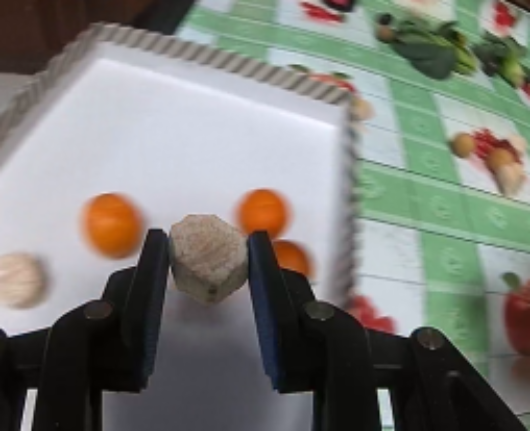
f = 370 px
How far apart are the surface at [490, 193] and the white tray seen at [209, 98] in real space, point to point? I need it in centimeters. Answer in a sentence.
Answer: In the real scene, the surface at [490, 193] and the white tray seen at [209, 98] are separated by 27.6 centimetres, point to point.
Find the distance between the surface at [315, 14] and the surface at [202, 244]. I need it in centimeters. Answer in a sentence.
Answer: The surface at [315, 14] and the surface at [202, 244] sit about 44.0 centimetres from each other.
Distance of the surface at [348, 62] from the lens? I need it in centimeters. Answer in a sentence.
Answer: The distance between the lens and the surface at [348, 62] is 38.4 centimetres.
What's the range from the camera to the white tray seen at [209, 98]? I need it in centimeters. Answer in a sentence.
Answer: In camera coordinates, the white tray seen at [209, 98] has a depth of 28.6 centimetres.
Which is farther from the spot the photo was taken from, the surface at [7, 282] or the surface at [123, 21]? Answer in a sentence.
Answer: Comparing the surface at [123, 21] and the surface at [7, 282], the more distant object is the surface at [123, 21].
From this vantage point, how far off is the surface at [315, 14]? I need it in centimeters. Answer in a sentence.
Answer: From where the picture was taken, the surface at [315, 14] is about 44.5 centimetres away.
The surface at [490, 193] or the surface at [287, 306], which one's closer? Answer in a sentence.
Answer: Of the surface at [287, 306] and the surface at [490, 193], nearest the camera position is the surface at [287, 306].
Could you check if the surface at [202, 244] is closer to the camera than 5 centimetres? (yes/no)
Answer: no
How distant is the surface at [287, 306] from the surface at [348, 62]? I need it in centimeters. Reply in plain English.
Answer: Straight-line distance, the surface at [348, 62] to the surface at [287, 306]: 36.2 centimetres.
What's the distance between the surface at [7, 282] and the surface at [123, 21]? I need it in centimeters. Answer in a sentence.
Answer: The direct distance between the surface at [7, 282] and the surface at [123, 21] works out to 148.6 centimetres.
